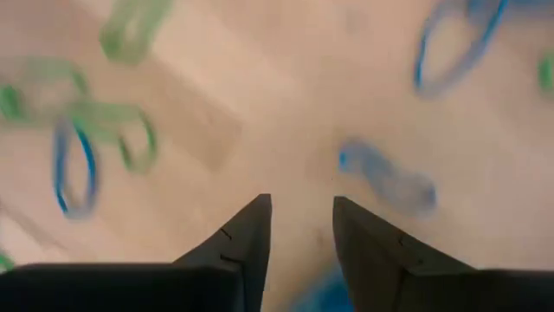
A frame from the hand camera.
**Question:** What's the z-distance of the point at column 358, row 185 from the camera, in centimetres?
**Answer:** 20.6 cm

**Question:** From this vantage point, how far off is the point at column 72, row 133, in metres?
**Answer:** 0.230 m

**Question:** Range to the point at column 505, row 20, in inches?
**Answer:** 7.0 in

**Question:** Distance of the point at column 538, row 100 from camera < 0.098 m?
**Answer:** no

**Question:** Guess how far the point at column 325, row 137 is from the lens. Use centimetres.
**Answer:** 20.4 cm

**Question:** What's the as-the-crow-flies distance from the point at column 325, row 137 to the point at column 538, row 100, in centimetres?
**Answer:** 14.1 cm

